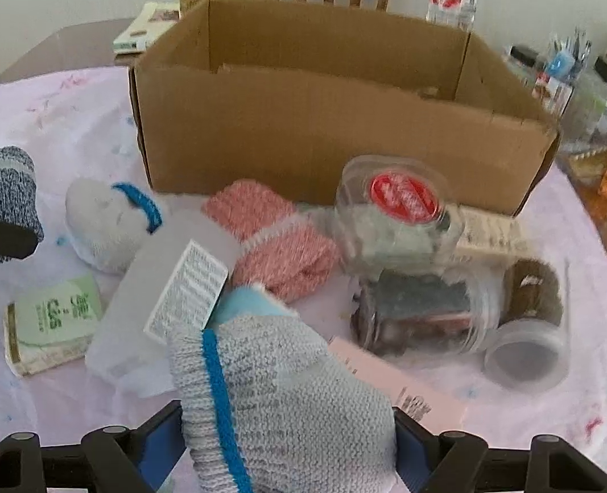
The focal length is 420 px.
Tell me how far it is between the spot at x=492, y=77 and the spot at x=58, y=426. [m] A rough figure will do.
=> Approximately 0.44 m.
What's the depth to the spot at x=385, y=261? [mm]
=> Around 240 mm.
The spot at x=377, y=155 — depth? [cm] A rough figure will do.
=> 28 cm from the camera.
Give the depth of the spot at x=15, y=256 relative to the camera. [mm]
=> I'd estimate 191 mm.
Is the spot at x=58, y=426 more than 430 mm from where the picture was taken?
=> no
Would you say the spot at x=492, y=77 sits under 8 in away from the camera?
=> no
